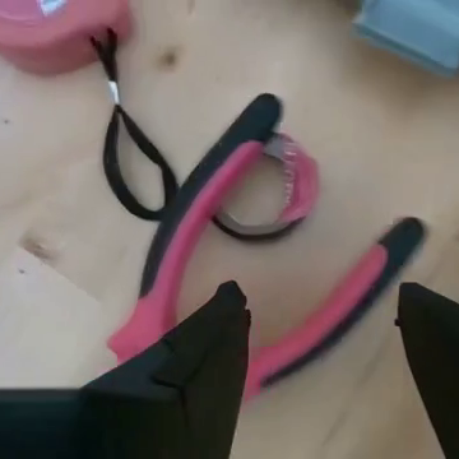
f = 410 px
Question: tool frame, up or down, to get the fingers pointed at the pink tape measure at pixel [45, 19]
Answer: Up

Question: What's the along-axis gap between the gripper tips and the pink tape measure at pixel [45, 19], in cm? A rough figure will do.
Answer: Approx. 7 centimetres

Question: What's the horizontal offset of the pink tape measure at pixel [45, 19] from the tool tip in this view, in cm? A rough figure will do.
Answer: Left: 10 centimetres

